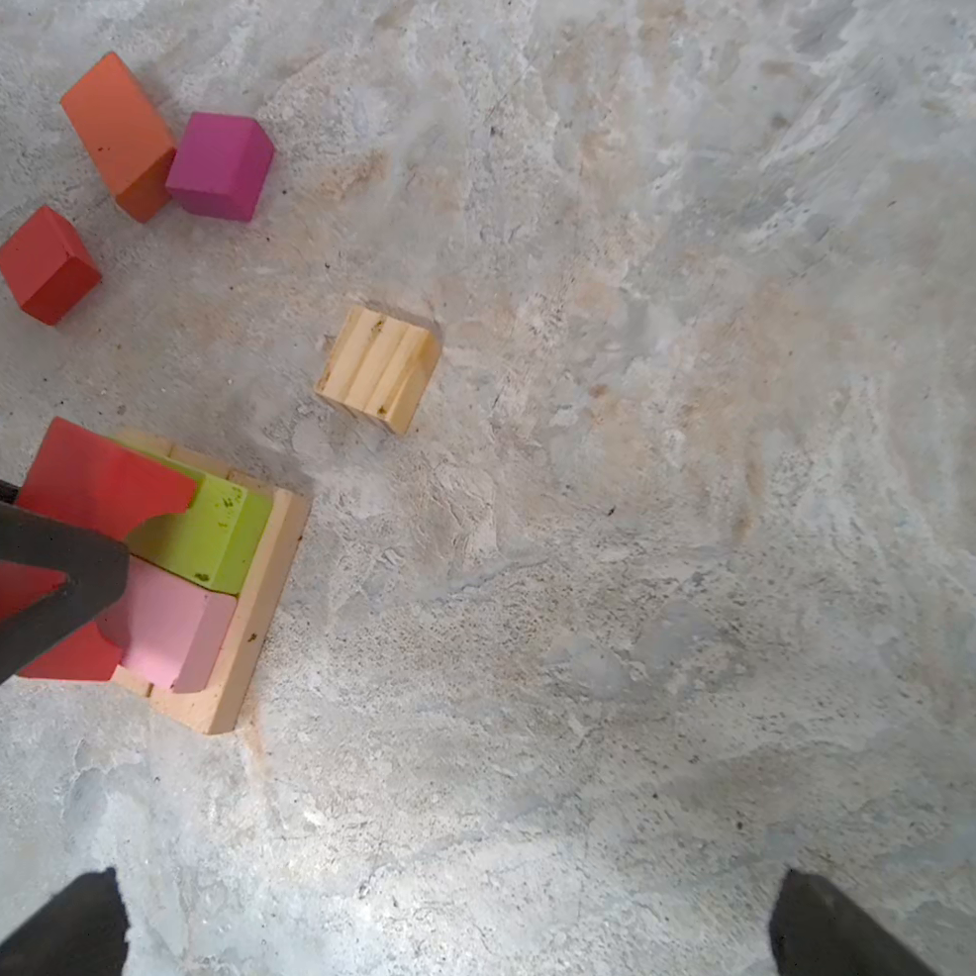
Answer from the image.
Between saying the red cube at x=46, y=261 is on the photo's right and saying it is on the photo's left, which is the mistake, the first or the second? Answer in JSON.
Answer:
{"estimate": "the first"}
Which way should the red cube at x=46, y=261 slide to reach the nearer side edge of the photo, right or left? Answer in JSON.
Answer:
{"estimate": "left"}
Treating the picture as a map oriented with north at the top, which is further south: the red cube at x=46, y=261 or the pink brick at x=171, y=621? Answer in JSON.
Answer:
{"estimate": "the pink brick"}
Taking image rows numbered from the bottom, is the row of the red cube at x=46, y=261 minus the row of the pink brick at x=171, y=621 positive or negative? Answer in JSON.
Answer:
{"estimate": "positive"}
